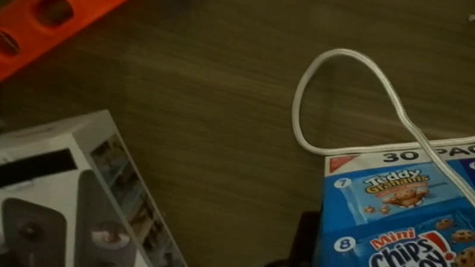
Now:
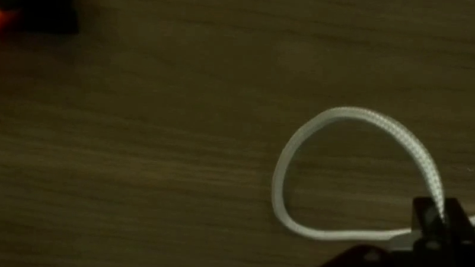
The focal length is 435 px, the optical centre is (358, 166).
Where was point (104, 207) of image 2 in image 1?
[194, 99]
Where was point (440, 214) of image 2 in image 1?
on the gripper
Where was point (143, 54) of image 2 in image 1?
[227, 5]
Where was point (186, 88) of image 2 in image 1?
[252, 29]
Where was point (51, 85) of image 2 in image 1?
[171, 19]
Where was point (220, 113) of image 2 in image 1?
[271, 48]
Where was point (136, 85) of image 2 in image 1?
[221, 25]
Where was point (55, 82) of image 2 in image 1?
[174, 18]
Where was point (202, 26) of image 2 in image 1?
out of view
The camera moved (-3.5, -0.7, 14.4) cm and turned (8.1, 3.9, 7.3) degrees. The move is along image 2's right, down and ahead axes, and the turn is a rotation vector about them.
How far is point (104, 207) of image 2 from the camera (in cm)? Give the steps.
Same point in image 1: (194, 99)
Lens distortion: small
Without the rotation = (194, 99) rotated by (-8.1, -3.9, -7.3) degrees = (157, 183)
Disparity in x = 157 - 104 = 53 px
Pixels from centre = 157 - 358 = -201 px
Depth = (focal length * move right - pixels from centre * move ahead) / disparity = (435 * (-3.5) - (-201) * 14.4) / 53 = (-1522.5 - (-2894.4)) / 53 = 1371.9 / 53 = 25.9 cm
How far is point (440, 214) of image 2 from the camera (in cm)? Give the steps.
Same point in image 1: it moves with the camera, so can't triangulate
Depth ~ 15.2 cm
